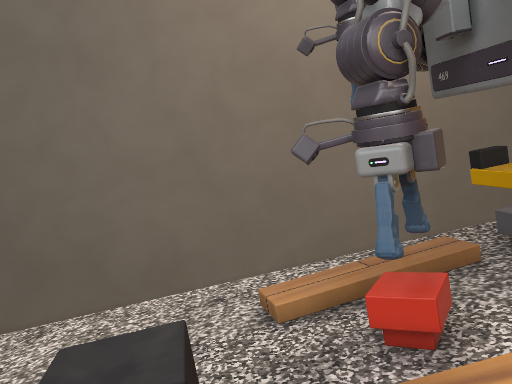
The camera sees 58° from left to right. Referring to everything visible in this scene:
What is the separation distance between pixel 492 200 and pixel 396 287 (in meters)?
3.483

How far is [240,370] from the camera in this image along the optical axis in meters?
0.455

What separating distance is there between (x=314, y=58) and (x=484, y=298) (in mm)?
2868

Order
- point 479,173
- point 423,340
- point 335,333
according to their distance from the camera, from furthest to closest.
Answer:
point 479,173, point 335,333, point 423,340

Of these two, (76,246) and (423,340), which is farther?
(76,246)

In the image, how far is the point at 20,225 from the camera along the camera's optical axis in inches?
117.54

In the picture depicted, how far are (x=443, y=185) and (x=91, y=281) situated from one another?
2617 mm

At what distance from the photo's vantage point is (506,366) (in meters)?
0.330

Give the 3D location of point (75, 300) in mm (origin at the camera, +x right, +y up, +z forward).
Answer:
(-1217, -731, 3087)

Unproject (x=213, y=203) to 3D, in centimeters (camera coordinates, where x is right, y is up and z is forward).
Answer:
(-29.4, -8.0, 316.8)

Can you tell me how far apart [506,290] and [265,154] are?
8.873 ft

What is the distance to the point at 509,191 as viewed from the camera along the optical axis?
351.5cm

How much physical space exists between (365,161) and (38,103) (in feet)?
9.741

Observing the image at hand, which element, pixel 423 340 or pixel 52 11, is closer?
pixel 423 340

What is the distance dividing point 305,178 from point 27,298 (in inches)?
80.44

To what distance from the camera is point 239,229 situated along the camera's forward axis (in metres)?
3.215

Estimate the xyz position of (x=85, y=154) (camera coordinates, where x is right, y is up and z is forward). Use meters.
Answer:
(-1.119, 0.246, 3.005)

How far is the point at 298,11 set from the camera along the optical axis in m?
3.130

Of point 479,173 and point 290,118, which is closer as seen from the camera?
point 479,173

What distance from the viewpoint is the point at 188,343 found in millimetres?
315

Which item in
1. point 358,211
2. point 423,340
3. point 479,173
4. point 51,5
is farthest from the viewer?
point 358,211

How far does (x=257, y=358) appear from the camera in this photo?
1.551 feet

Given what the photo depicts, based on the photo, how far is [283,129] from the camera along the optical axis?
3.194 m
